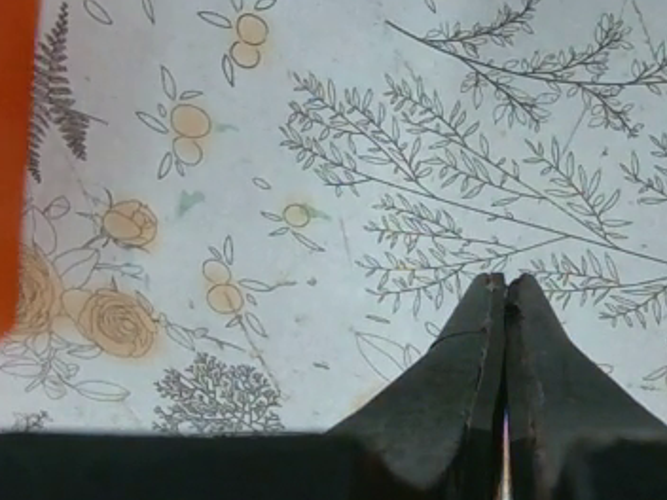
- I'd like the distance from the camera to point (x=91, y=214). Roughly is fine.
- 290 millimeters.
- distance camera point (x=402, y=125)
Roughly is fine.
- 241 millimeters.
- Could you figure out which of point (x=108, y=93) and point (x=65, y=330) is farther away?
- Point (x=65, y=330).
- When you look at this photo, can you tell me which of the two, point (x=163, y=207) or point (x=512, y=23), is positioned farther away from the camera that took it?
- Point (x=163, y=207).
- How far into the scene is point (x=463, y=434), counting from the camera? Roughly is fine.
- 78 millimeters.
